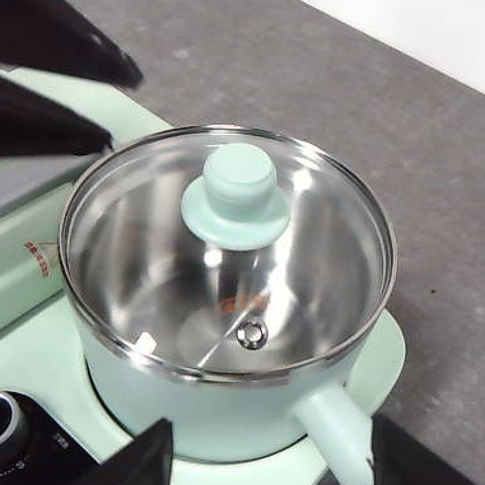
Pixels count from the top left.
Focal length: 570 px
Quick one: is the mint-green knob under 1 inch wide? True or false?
False.
